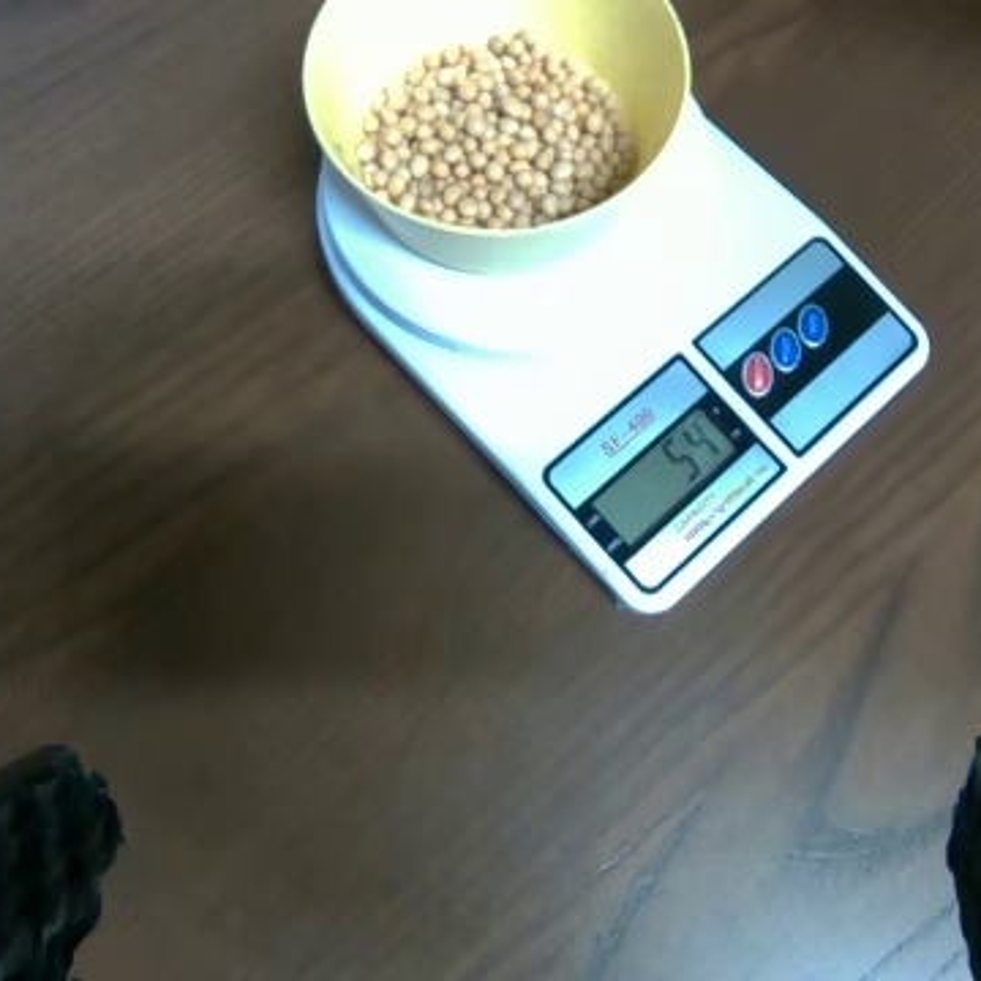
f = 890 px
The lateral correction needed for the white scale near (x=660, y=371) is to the right.
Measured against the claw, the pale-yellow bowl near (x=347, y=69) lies left.
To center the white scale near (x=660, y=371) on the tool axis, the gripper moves 0.043 m to the right and 0.026 m down.
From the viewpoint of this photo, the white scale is 0.308 m away.
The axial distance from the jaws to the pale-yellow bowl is 0.252 m.
